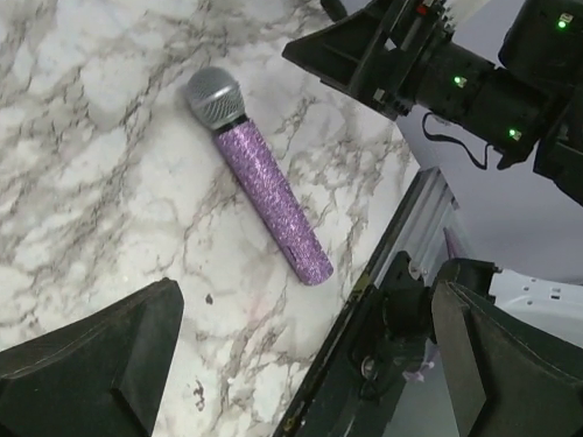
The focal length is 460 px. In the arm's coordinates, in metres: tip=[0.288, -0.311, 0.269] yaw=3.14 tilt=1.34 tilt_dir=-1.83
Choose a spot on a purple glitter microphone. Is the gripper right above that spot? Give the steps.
Purple glitter microphone: pixel (212, 90)
Spot straight below the gripper: (48, 349)
Error right in the picture ≈ 0.076 m
Error up in the picture ≈ 0.229 m
Picture right, in the arm's axes = (cos(yaw), sin(yaw)) = (cos(3.14), sin(3.14)) = (-1.000, 0.002)
Picture up, in the arm's axes = (-sin(yaw), cos(yaw)) = (-0.002, -1.000)
Move = error right × picture right + error up × picture up = 0.076 × (-1.000, 0.002) + 0.229 × (-0.002, -1.000) = (-0.076, -0.229) m
Goal = tip + move = (0.288, -0.311) + (-0.076, -0.229) = (0.212, -0.540) m
Distance to move = √((-0.076)² + (-0.229)²) = 0.241 m
Lined up (within 0.02 m)? 0.241 ≥ 0.02, so no
